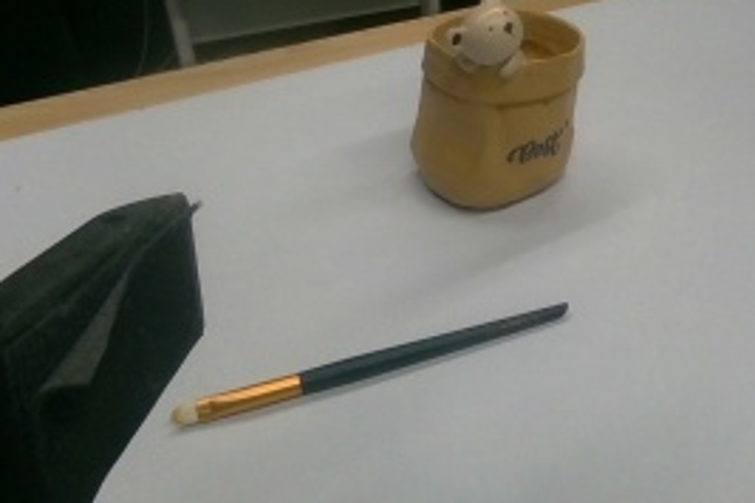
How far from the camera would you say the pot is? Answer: Estimated at 10.9 inches.
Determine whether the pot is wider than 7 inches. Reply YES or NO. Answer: NO
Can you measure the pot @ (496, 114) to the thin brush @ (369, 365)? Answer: Straight line: 4.8 inches.
